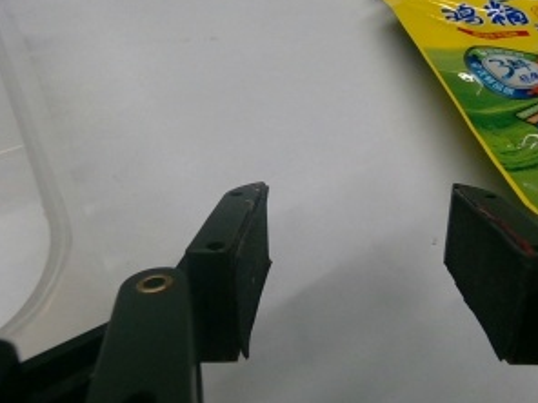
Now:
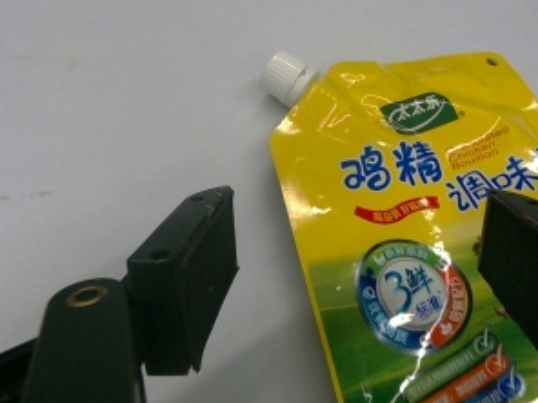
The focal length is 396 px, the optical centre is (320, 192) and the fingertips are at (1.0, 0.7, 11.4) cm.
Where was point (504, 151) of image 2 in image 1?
out of view
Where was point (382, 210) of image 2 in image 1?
[480, 32]
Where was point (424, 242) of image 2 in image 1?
[519, 49]
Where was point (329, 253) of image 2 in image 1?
[441, 45]
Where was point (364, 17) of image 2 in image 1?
out of view
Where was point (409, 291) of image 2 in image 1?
[512, 67]
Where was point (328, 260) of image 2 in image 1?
[440, 48]
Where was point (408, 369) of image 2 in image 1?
[518, 106]
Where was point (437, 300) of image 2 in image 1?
[537, 74]
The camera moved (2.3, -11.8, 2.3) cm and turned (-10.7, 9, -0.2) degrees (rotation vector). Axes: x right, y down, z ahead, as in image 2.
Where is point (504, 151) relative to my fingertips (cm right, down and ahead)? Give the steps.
Same point in image 1: out of view, so can't triangulate
Depth ≈ 17.7 cm
Right of the camera = (x - centre x) * depth / focal length = (504 - 320) * 17.7 / 396 = 8.2 cm
Down from the camera = (y - centre y) * depth / focal length = (151 - 192) * 17.7 / 396 = -1.8 cm
From the fingertips = (right, down, depth) - fingertips = (8.2, -1.8, 17.7) - (1.0, 0.7, 11.4) = (7.2, -2.5, 6.3) cm
Between the fingers? no
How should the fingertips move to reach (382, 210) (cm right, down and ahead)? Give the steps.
Same point in image 1: (480, 32)
Lens distortion: small
With the camera's turn undone = (480, 32) rotated by (10.7, -9, 0.2) degrees = (424, -50)
Shift in y = -50 - 210 = -260 px
Pixels from centre = -50 - 192 = -242 px
Depth = (focal length * move down - pixels from centre * move ahead) / shift = (396 * (-11.8) - (-242) * 2.3) / (-260) = (-4672.8 - (-556.6)) / (-260) = -4116.2 / (-260) = 15.8 cm
Right of the camera = (x - centre x) * depth / focal length = (382 - 320) * 15.8 / 396 = 2.5 cm
Down from the camera = (y - centre y) * depth / focal length = (210 - 192) * 15.8 / 396 = 0.7 cm
From the fingertips = (right, down, depth) - fingertips = (2.5, 0.7, 15.8) - (1.0, 0.7, 11.4) = (1.5, 0.0, 4.4) cm
Between the fingers? no
